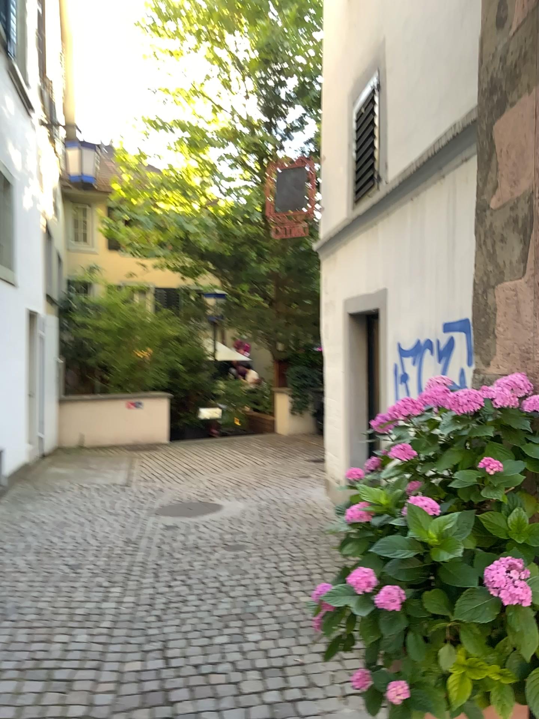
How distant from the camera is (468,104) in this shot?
314 cm

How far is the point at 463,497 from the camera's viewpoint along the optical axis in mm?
1719

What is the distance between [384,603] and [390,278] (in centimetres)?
328

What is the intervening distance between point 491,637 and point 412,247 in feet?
9.69

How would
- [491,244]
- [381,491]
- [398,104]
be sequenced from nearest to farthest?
[381,491] → [491,244] → [398,104]

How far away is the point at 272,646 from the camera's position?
292cm

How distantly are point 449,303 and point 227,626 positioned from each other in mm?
2171

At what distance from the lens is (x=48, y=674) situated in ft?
8.88

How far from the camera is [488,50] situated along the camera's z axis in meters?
2.27

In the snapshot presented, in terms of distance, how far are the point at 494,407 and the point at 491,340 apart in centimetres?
67

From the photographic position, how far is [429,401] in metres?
1.87

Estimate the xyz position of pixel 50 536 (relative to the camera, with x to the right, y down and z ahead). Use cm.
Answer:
(-175, 148, 482)

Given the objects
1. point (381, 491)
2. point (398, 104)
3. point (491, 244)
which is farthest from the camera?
point (398, 104)

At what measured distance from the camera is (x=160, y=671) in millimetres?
2734

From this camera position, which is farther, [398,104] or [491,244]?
[398,104]

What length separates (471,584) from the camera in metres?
1.59

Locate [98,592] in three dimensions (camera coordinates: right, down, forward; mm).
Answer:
(-1040, 1473, 3670)

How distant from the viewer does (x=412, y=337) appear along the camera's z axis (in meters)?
4.14

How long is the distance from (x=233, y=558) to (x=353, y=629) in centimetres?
261

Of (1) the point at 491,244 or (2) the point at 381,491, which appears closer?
(2) the point at 381,491

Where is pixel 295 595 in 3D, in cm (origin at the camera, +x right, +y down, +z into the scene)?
(16, 145, 358)

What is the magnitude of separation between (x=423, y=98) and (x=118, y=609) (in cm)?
367
